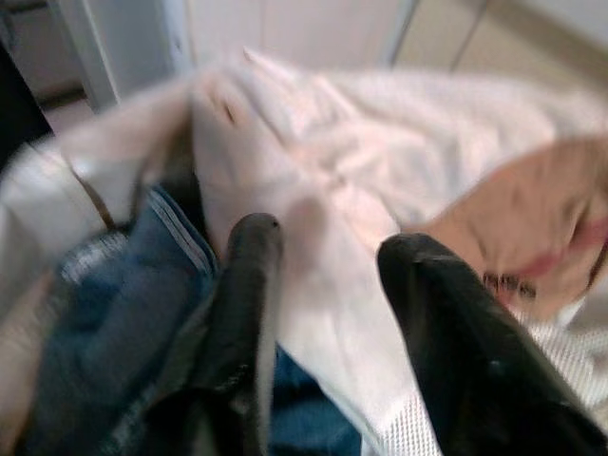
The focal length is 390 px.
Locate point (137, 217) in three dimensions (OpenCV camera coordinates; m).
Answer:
(-0.078, -0.003, 0.181)

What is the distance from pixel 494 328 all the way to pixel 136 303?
0.14 metres

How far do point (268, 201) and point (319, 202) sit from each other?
21 millimetres

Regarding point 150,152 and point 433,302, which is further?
point 150,152

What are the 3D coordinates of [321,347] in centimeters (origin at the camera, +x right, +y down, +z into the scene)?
(0.7, 4.6, 14.3)

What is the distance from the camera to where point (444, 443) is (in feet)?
0.23

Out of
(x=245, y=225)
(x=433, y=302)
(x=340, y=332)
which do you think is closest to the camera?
(x=433, y=302)

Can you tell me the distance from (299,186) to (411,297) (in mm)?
83

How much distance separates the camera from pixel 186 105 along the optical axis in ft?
0.53

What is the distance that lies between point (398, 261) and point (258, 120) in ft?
0.34

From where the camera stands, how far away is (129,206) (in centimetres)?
18.1

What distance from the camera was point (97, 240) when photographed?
7.04 inches

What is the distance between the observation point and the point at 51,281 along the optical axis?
166mm

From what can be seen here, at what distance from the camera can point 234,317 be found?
6.2cm

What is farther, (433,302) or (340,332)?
(340,332)

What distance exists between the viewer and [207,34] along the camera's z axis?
0.20 metres

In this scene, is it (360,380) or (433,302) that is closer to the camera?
(433,302)

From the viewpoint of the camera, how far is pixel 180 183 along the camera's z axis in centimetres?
17.5

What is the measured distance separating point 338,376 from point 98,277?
11.5cm

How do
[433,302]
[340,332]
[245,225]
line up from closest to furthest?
[433,302], [245,225], [340,332]

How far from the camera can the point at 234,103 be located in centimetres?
16.3

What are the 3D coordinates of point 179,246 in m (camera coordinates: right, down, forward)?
(-0.052, 0.010, 0.161)

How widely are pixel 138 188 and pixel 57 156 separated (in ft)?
0.11
